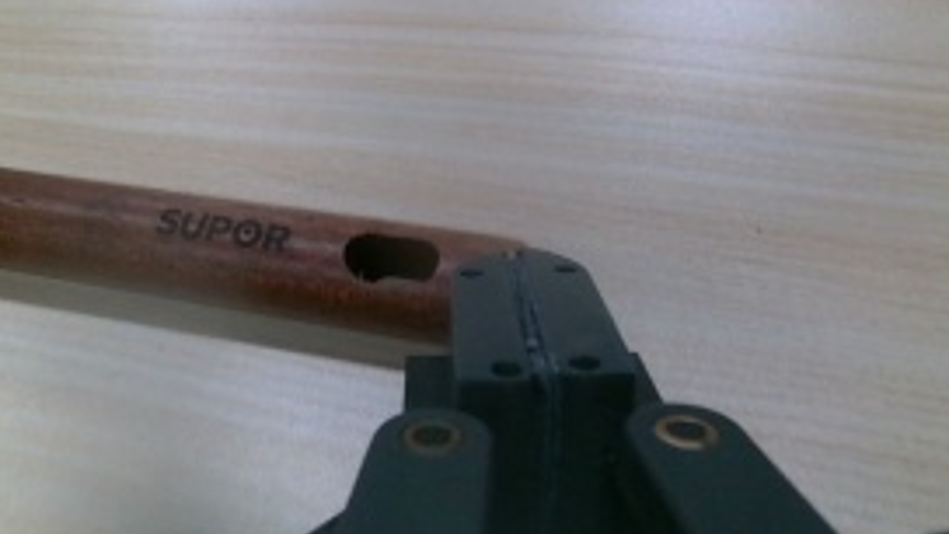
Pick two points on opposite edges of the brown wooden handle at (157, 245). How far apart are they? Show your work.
Physical size ≈ 1.6 cm
Opposite edges: (152, 290), (165, 193)
Apparent size = √((165 − 152)² + (290 − 193)²) = 98 px
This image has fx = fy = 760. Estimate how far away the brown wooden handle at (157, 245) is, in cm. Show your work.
Depth = focal length × physical size ÷ apparent size = 760 × 1.6 ÷ 98 = 12.4 cm
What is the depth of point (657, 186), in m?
0.136
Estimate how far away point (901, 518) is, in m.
0.105
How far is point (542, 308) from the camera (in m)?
0.086
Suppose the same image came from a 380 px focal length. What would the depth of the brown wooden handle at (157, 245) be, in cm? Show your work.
Depth = focal length × physical size ÷ apparent size = 380 × 1.6 ÷ 98 = 6.2 cm
